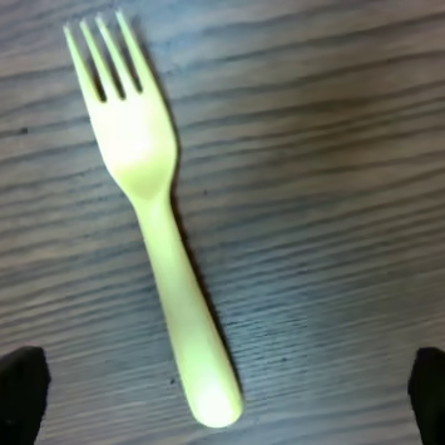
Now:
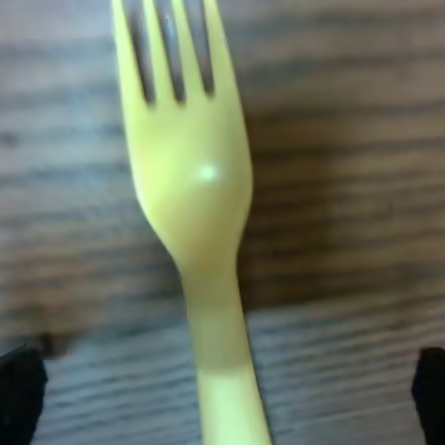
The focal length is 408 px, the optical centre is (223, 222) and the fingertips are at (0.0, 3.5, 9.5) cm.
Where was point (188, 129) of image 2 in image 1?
[129, 116]
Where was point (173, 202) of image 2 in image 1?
[125, 163]
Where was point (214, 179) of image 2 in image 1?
[150, 146]
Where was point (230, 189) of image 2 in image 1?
[161, 152]
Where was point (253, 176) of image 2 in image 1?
[176, 142]
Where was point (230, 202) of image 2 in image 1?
[162, 159]
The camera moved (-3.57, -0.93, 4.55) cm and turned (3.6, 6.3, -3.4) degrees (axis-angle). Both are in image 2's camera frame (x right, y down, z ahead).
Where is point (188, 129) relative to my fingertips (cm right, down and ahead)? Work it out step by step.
Same point in image 1: (129, 116)
Lens distortion: small
With the camera's turn undone = (129, 116) rotated by (-3.6, -6.3, 3.4) degrees = (88, 133)
Shift in x = 88 - 188 = -100 px
Pixels from centre = 88 - 223 = -135 px
Depth = (focal length · move right - pixels from centre · move ahead) / shift = (408 · (-3.57) - (-135) · 4.55) / (-100) = (-1456.56 - (-614.25)) / (-100) = -842.31 / (-100) = 8.4 cm
Right of the camera = (x - centre x) · depth / focal length = (188 - 223) · 8.4 / 408 = -0.7 cm
Down from the camera = (y - centre y) · depth / focal length = (129 - 222) · 8.4 / 408 = -1.9 cm
From the fingertips = (right, down, depth) - fingertips = (-0.7, -1.9, 8.4) - (0.0, 3.5, 9.5) = (-0.7, -5.4, -1.1) cm
Would the fingertips close on that exact spot? no
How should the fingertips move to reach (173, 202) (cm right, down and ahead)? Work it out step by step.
Same point in image 1: (125, 163)
Lens distortion: small
With the camera's turn undone = (125, 163) rotated by (-3.6, -6.3, 3.4) degrees = (80, 180)
Shift in x = 80 - 173 = -93 px
Pixels from centre = 80 - 223 = -143 px
Depth = (focal length · move right - pixels from centre · move ahead) / shift = (408 · (-3.57) - (-143) · 4.55) / (-93) = (-1456.56 - (-650.65)) / (-93) = -805.91 / (-93) = 8.7 cm
Right of the camera = (x - centre x) · depth / focal length = (173 - 223) · 8.7 / 408 = -1.1 cm
Down from the camera = (y - centre y) · depth / focal length = (202 - 222) · 8.7 / 408 = -0.4 cm
From the fingertips = (right, down, depth) - fingertips = (-1.1, -0.4, 8.7) - (0.0, 3.5, 9.5) = (-1.1, -3.9, -0.8) cm
Would the fingertips close on that exact spot? no
